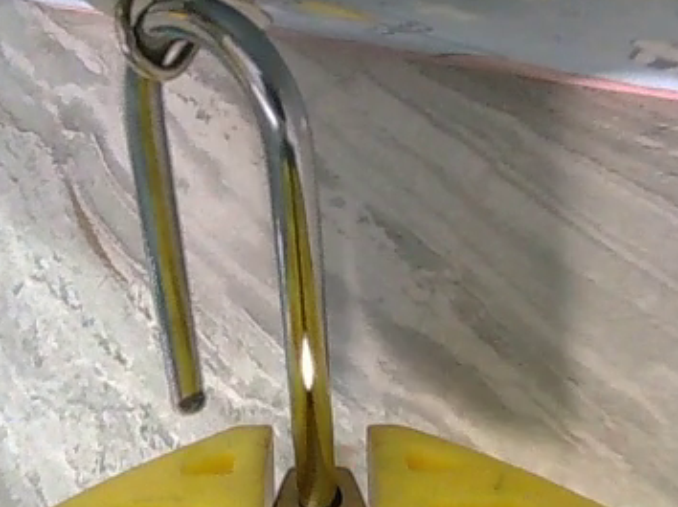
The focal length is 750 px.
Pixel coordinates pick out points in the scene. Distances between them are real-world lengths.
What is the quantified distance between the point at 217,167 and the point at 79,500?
6.1cm

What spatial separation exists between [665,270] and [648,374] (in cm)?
1.2

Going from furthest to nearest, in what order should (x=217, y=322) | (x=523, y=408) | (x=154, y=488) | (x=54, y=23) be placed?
(x=54, y=23)
(x=217, y=322)
(x=523, y=408)
(x=154, y=488)

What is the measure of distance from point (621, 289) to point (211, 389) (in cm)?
6.6

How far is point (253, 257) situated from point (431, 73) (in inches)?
1.58

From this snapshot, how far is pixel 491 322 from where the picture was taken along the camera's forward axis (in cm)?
9.8

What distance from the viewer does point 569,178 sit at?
3.62 inches

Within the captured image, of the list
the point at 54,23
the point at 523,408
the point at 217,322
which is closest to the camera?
the point at 523,408

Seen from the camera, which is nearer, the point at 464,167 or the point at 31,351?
the point at 464,167

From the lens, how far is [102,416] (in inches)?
5.46

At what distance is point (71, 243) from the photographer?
0.465ft

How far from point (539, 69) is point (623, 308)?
0.030 meters

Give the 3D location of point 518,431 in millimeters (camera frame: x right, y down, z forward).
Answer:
(22, 22, 97)

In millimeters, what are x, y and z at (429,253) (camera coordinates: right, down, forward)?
(12, 0, 102)

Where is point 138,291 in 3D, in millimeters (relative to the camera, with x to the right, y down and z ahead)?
(-35, 7, 132)

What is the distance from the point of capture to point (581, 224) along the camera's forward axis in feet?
0.300

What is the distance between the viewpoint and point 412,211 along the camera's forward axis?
0.340 feet

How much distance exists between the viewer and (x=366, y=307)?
0.108 m

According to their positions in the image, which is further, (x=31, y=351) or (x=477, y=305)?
(x=31, y=351)

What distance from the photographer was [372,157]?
0.106 meters

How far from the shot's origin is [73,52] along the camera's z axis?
14.0 cm

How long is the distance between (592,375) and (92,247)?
0.091 meters

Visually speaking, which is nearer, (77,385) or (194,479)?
(194,479)
